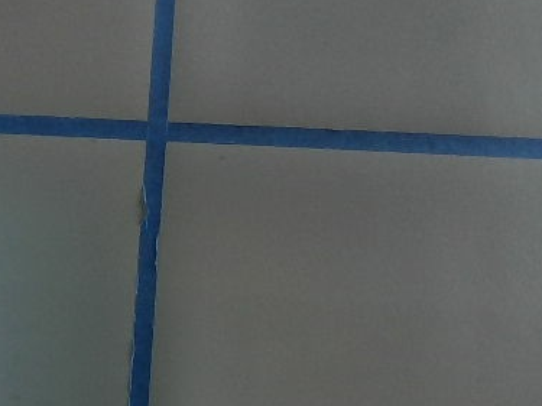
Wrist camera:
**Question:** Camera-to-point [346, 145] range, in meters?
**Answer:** 0.347m

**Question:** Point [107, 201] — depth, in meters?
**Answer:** 0.342m

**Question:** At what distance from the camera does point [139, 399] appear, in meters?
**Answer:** 0.337m

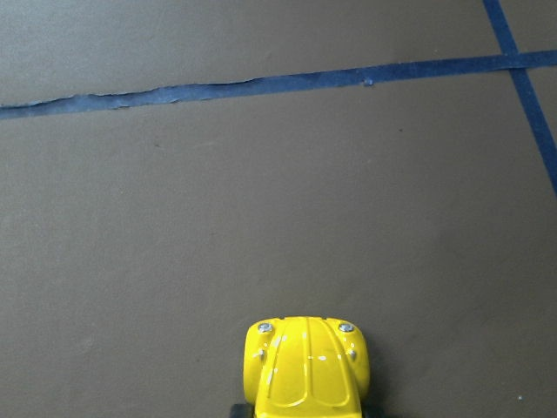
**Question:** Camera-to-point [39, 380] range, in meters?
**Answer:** 0.161m

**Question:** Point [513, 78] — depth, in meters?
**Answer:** 0.218m

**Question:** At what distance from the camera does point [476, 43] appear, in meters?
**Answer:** 0.224m

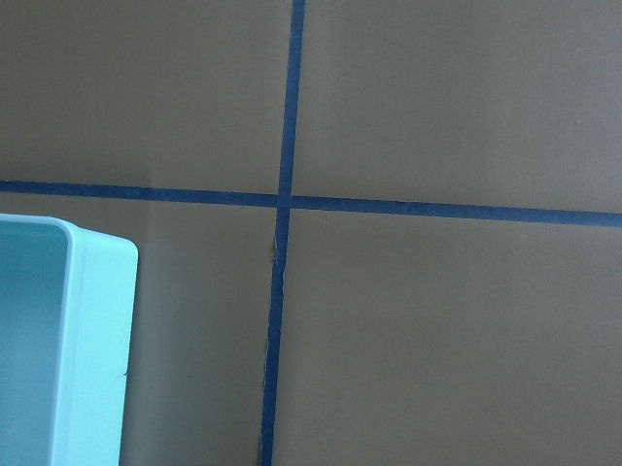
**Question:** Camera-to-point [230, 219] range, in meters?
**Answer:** 0.358m

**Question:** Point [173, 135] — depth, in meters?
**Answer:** 0.365m

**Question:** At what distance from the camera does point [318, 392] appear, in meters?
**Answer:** 0.347m

